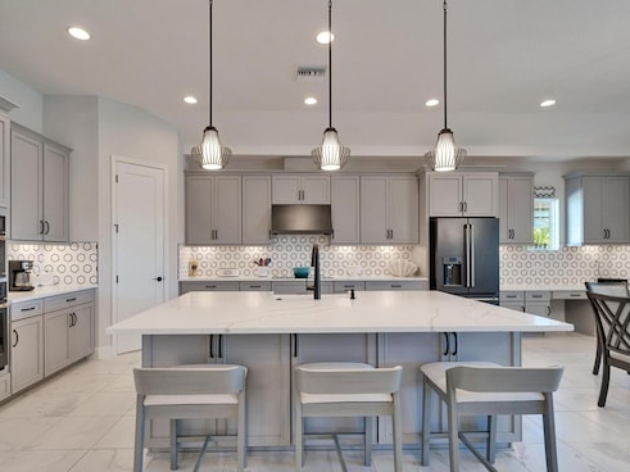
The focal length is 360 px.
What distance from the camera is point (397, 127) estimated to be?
504cm

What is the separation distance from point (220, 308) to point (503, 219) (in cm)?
466

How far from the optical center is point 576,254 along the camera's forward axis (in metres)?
5.81

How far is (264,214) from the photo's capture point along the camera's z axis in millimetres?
5294

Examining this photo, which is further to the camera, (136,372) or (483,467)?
(483,467)

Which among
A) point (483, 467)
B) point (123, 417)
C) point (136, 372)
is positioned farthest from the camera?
point (123, 417)

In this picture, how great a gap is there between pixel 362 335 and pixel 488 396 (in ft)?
2.35

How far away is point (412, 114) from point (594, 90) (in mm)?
1950

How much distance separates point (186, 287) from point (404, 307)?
11.5 feet

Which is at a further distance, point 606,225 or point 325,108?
point 606,225

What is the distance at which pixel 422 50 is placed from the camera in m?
3.21

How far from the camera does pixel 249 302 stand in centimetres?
262

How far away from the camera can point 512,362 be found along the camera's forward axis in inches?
89.2

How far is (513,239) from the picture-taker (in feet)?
18.0

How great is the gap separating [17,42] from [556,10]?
170 inches

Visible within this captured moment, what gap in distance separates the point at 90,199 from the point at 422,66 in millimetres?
3842

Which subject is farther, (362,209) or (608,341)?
(362,209)

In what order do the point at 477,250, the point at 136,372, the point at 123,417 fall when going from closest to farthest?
the point at 136,372 < the point at 123,417 < the point at 477,250

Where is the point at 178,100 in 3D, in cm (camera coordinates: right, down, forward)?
(-160, -159, 416)

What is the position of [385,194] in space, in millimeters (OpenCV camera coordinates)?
(1031, -619, 5398)

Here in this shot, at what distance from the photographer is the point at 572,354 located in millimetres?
4496

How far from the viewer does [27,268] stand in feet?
11.7

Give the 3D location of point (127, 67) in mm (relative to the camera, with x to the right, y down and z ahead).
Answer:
(-1810, -1626, 3394)
